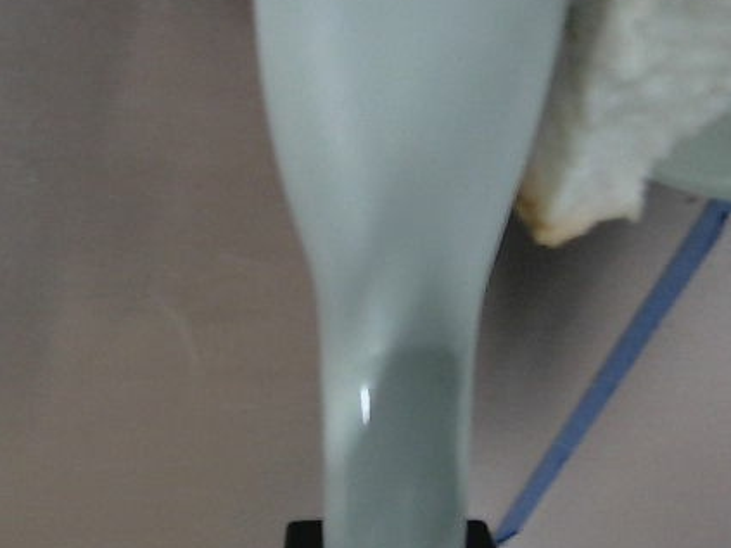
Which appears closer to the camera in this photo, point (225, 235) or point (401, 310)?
point (401, 310)

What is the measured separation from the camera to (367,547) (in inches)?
5.42

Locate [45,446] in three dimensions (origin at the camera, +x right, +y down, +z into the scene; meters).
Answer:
(-0.085, 0.046, 0.209)

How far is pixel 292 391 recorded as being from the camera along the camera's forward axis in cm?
21.7

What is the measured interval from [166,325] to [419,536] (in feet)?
0.282

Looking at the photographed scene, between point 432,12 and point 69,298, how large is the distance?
0.107m

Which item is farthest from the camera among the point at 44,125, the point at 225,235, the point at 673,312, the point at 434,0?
the point at 673,312

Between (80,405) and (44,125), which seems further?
(80,405)

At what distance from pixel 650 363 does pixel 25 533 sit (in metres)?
0.192

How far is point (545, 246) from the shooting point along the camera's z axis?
0.668 feet

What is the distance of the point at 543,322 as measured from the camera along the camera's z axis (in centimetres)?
22.2

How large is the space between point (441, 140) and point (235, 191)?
5.9 centimetres

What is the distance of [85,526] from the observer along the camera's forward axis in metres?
0.234

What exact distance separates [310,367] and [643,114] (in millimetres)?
102

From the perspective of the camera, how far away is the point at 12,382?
0.632ft

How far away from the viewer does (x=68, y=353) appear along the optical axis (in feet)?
0.625

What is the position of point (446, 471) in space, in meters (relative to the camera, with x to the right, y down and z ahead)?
(0.014, 0.034, 0.140)

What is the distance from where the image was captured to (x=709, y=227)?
0.695 feet

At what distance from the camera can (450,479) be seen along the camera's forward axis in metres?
0.141

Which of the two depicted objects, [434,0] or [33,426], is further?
[33,426]

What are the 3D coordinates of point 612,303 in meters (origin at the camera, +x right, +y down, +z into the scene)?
(0.068, 0.008, 0.223)

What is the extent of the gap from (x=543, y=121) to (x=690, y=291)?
0.281 ft

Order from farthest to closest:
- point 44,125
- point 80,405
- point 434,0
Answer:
point 80,405 → point 44,125 → point 434,0
